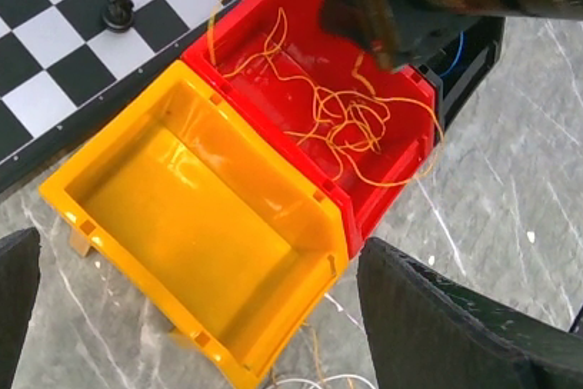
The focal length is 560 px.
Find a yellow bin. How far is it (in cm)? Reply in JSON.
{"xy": [179, 192], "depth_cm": 40.6}
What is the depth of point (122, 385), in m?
0.364
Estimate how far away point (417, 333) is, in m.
0.102
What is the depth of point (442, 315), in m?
0.092
